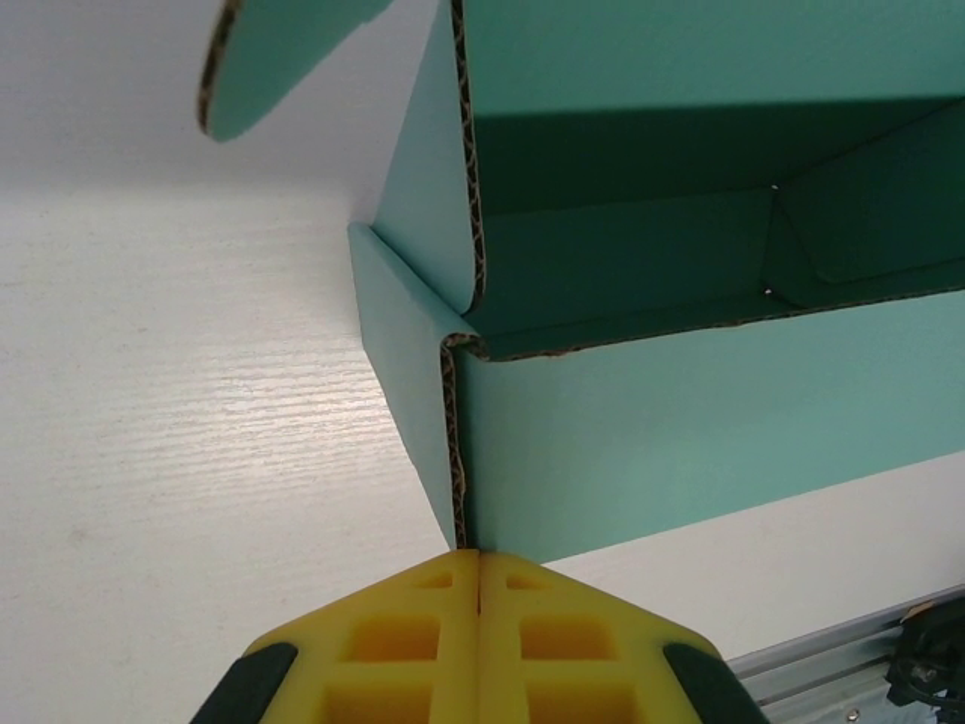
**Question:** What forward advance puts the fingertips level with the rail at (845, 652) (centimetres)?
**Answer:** 17.5 cm

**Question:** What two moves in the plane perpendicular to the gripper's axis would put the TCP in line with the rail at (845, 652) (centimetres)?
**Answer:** right 21.8 cm, down 24.1 cm

